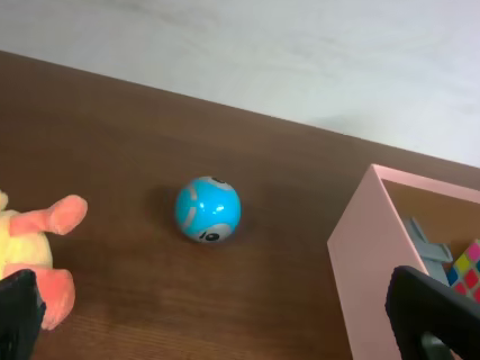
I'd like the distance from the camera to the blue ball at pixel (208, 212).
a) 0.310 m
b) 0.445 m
a
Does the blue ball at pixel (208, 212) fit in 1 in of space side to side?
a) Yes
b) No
b
